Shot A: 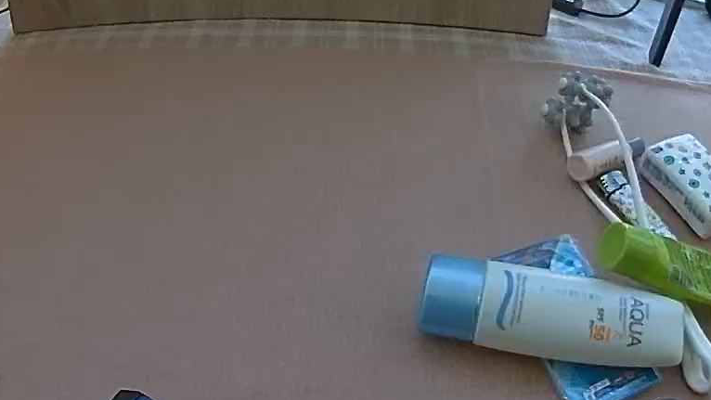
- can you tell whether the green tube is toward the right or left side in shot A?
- Right.
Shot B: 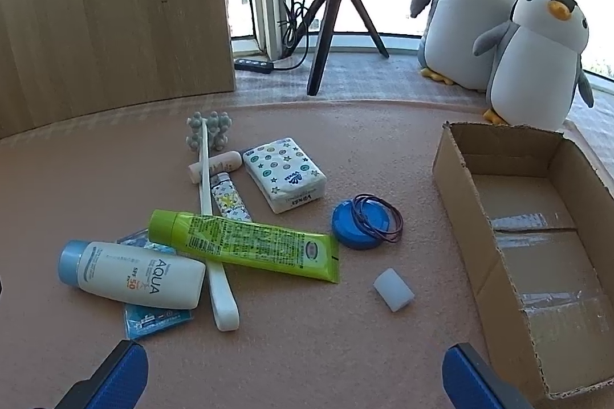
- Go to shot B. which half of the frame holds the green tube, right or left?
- Left.
